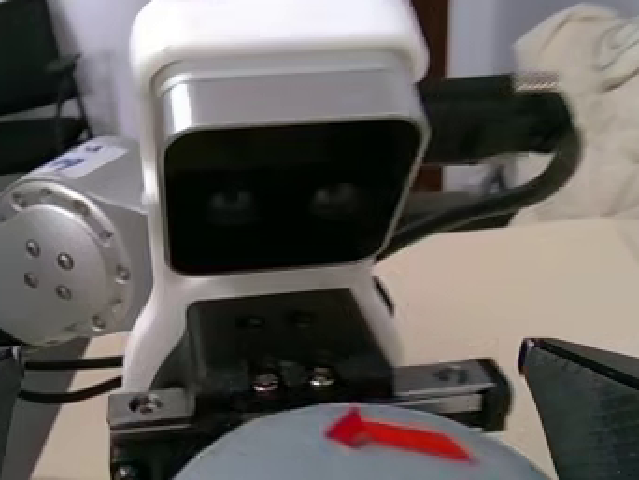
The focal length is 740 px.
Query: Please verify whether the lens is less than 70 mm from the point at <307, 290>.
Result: No.
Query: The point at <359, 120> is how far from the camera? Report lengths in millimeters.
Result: 112
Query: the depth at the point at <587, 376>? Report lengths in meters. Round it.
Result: 0.09
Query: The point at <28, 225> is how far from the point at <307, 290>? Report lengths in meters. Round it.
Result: 0.11
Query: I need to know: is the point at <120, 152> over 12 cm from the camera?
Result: Yes.
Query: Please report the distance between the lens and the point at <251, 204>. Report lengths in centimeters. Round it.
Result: 13
